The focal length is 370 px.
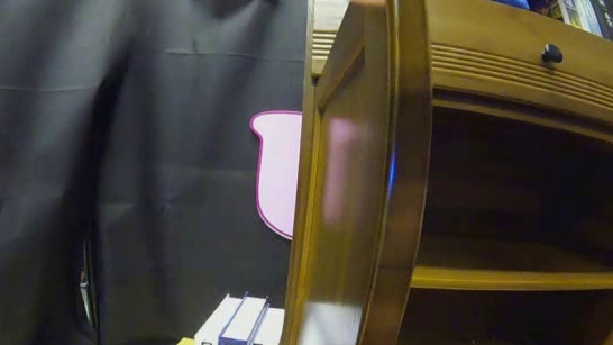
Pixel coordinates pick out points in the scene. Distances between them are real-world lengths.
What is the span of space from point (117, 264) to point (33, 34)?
488 mm

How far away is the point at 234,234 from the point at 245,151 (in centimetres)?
19.2

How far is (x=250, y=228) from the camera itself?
27.93 inches

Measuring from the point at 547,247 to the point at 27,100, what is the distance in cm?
90.0

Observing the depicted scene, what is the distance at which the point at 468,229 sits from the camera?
656 millimetres

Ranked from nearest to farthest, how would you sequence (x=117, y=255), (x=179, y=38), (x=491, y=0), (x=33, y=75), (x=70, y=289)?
(x=491, y=0) → (x=33, y=75) → (x=70, y=289) → (x=117, y=255) → (x=179, y=38)

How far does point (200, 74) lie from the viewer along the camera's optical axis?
2.226 ft

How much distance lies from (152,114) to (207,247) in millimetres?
325

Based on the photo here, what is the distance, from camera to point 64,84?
43.5 centimetres

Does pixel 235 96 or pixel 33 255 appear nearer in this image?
pixel 33 255

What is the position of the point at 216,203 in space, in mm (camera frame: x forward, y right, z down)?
(693, -179, 70)

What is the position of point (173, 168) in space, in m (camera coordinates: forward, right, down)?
(0.666, -0.258, -0.014)

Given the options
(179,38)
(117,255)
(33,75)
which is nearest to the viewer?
(33,75)

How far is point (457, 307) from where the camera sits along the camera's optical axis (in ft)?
2.325

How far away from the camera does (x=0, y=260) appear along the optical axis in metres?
0.337

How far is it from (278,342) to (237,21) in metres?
0.679

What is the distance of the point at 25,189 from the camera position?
37.8 cm

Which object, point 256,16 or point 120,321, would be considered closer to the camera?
point 120,321

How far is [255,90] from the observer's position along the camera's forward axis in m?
0.708

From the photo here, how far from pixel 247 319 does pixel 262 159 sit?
378 mm

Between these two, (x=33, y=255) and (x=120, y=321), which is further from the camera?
(x=120, y=321)

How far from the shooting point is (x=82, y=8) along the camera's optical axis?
464 mm

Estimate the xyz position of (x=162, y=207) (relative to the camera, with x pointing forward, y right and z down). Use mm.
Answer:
(661, -283, 74)
